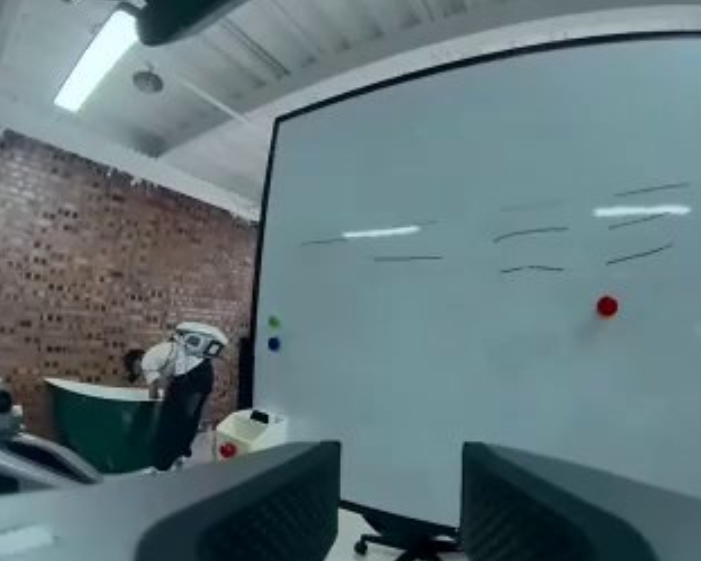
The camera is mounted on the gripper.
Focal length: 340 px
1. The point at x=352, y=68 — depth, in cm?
179 cm, roughly.
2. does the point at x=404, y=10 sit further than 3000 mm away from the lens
no
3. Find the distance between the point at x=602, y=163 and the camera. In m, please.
Around 0.45 m.
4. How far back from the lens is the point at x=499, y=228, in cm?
Around 53 cm.
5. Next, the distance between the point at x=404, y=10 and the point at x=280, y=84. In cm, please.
Approximately 97 cm.
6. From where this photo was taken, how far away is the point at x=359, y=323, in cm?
Around 64 cm.
